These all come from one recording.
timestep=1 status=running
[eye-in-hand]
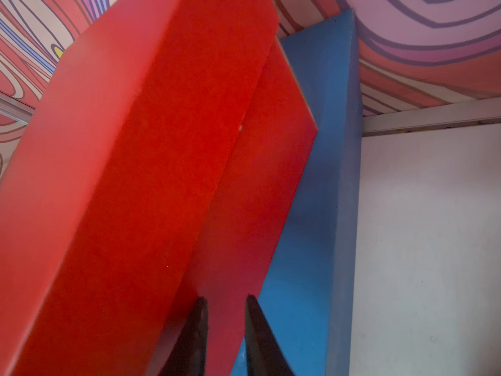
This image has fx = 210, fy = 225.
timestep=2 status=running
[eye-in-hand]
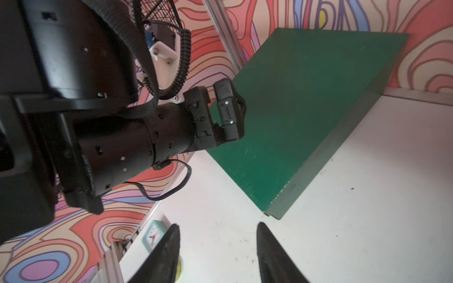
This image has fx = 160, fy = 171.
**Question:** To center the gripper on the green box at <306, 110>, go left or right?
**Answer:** Right.

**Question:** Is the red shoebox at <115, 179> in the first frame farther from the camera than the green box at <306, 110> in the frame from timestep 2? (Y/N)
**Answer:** N.

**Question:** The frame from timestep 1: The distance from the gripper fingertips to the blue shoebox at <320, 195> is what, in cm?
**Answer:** About 8.9 centimeters.

